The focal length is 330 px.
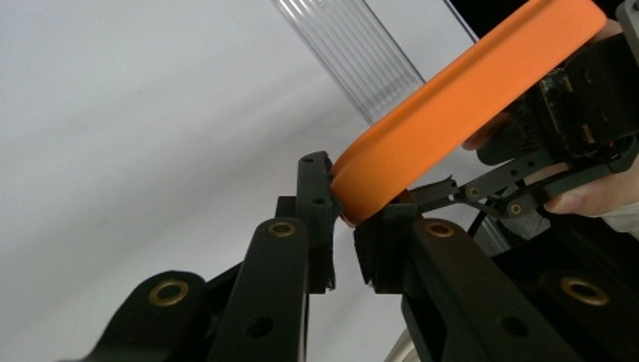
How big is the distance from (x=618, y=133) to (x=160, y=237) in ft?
0.822

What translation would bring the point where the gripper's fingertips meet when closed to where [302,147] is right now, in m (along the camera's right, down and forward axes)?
(-0.024, -0.035, 0.153)

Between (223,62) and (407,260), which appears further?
(223,62)

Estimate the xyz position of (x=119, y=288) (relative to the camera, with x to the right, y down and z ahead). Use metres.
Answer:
(-0.114, 0.061, 0.185)

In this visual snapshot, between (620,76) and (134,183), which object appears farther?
(134,183)

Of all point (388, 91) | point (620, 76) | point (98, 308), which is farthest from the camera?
point (388, 91)

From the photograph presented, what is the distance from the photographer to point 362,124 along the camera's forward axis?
30.1 cm

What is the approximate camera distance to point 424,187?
179 millimetres

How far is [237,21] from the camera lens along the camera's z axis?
27.2cm

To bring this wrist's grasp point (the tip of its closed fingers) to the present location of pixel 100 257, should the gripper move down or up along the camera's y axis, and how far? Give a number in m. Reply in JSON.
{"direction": "down", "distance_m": 0.036}

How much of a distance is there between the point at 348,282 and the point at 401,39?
26.6 centimetres

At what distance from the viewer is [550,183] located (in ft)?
0.560

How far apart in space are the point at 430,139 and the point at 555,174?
0.456 feet

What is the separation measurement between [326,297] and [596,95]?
19.9 centimetres

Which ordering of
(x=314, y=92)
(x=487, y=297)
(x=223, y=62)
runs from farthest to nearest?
(x=314, y=92), (x=223, y=62), (x=487, y=297)

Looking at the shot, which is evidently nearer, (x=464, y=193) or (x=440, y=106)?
(x=440, y=106)

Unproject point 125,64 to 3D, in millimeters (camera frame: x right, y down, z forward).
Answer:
(-133, -80, 222)

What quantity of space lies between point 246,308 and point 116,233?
0.577ft

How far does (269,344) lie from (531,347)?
0.123 ft

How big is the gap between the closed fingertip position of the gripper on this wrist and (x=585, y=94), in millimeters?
144

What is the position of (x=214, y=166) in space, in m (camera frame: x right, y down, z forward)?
(-0.074, -0.010, 0.230)

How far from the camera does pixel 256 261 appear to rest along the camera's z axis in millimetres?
65

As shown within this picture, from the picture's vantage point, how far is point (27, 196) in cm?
17.9

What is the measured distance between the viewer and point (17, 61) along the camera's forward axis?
195 millimetres

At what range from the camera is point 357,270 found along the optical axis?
0.842 ft

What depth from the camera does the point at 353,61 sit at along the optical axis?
0.318 m

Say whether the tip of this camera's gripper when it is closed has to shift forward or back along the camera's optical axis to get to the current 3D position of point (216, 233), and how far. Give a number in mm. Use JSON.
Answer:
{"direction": "forward", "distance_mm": 104}
